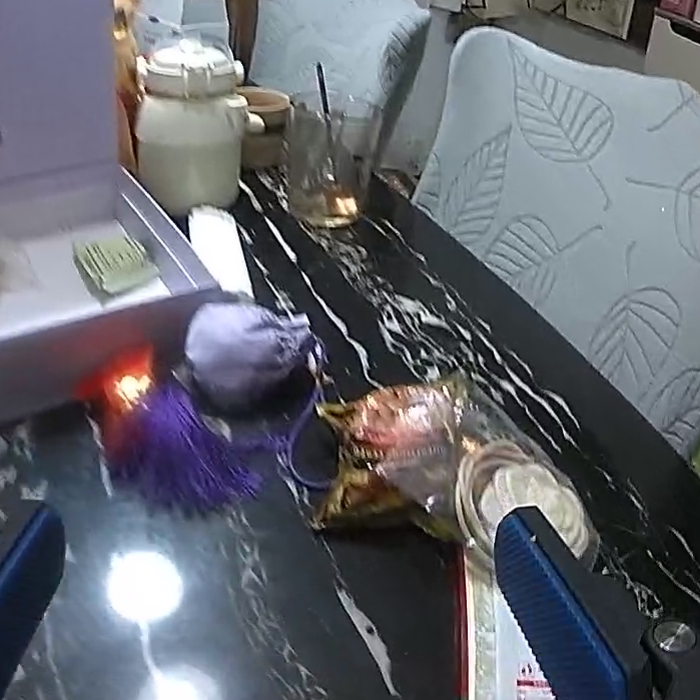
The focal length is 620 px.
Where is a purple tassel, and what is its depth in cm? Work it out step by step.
Location: (167, 451)
Endpoints: (130, 412), (222, 507)
Size in the image = √((222 - 130)² + (507 - 412)²) = 132 px
Physical size ≈ 7.0 cm
Distance from the camera = focal length × physical size / size in the image = 620 × 7.0 / 132 = 32.9 cm
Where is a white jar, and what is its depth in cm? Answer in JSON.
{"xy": [195, 121], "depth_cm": 49.3}
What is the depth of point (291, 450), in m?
0.346
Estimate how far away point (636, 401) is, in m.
0.440
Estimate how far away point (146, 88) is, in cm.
49.3
